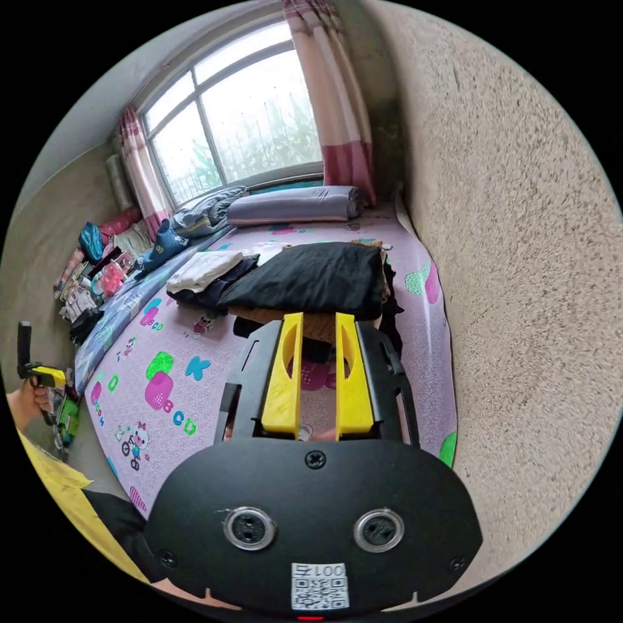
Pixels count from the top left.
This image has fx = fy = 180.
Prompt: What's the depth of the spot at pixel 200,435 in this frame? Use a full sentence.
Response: In camera coordinates, the spot at pixel 200,435 has a depth of 44.0 cm.

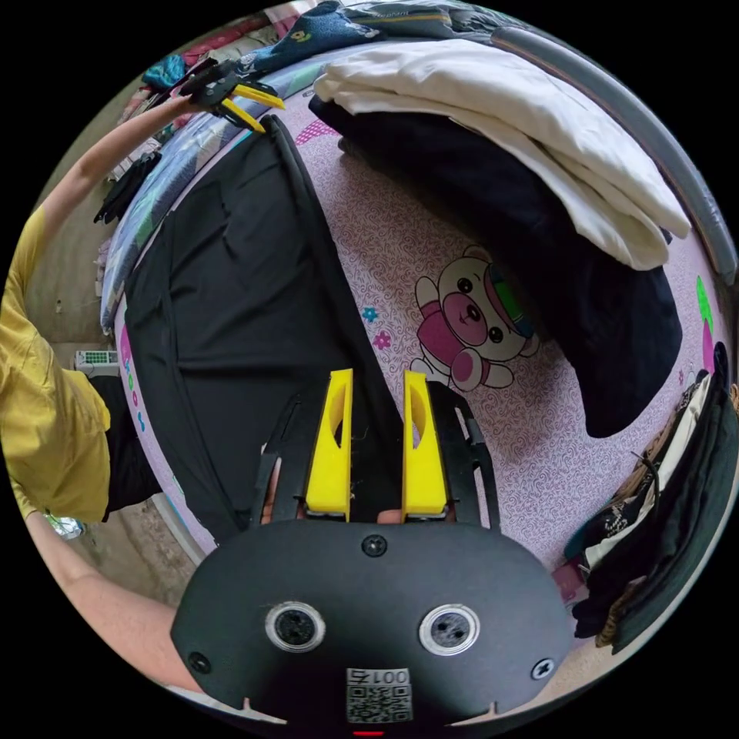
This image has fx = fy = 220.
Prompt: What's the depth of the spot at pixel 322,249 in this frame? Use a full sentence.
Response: In camera coordinates, the spot at pixel 322,249 has a depth of 22.3 cm.

